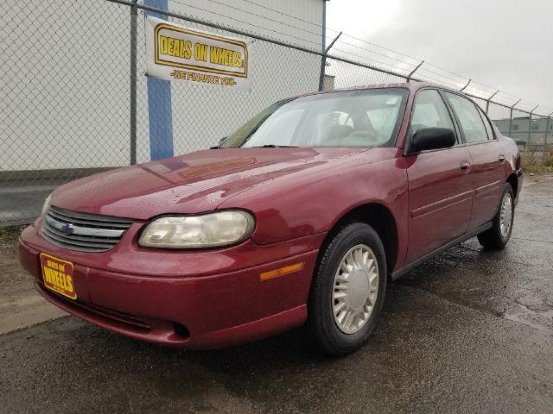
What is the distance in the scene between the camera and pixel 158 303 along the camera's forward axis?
64.0 inches

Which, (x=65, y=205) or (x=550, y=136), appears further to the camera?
(x=550, y=136)

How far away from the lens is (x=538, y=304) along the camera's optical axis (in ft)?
9.47

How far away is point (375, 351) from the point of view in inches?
89.0

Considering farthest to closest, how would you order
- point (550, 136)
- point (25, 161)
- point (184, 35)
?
point (550, 136)
point (25, 161)
point (184, 35)

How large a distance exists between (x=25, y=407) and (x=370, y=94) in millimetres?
2645

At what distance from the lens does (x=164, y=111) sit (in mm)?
6055

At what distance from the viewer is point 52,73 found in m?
7.59

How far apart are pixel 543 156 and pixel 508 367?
14.6m

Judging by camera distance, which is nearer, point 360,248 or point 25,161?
point 360,248

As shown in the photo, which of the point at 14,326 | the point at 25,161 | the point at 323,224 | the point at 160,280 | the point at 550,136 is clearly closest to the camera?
the point at 160,280

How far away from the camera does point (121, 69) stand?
27.9 feet

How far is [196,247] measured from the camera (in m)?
1.67

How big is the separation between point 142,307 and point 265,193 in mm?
665

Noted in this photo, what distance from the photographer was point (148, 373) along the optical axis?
2.07 metres

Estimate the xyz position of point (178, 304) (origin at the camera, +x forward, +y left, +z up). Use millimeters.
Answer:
(1609, 366, -366)

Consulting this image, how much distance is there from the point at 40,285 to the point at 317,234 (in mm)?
1419

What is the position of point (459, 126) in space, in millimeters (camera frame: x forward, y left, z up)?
(3357, -1427, 629)

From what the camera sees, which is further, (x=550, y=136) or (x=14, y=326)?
(x=550, y=136)

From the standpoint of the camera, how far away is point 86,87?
8031 millimetres

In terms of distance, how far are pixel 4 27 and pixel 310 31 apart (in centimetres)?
786

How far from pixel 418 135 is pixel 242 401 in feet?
5.78

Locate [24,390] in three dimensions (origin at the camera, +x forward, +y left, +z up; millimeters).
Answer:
(1937, 1136, -830)
